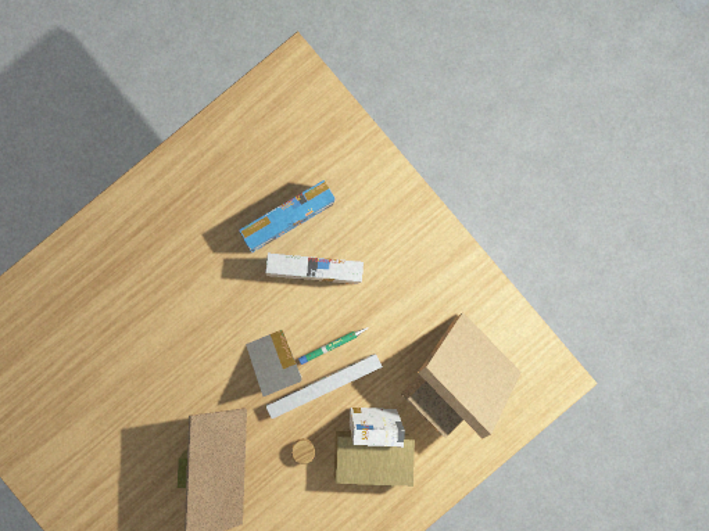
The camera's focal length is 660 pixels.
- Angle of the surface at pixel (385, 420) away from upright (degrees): 15
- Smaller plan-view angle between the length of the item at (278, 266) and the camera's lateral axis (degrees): 5
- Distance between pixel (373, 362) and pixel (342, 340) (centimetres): 5.7
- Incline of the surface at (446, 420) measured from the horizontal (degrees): 0
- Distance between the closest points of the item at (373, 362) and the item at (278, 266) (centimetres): 10.8
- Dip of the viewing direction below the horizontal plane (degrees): 83
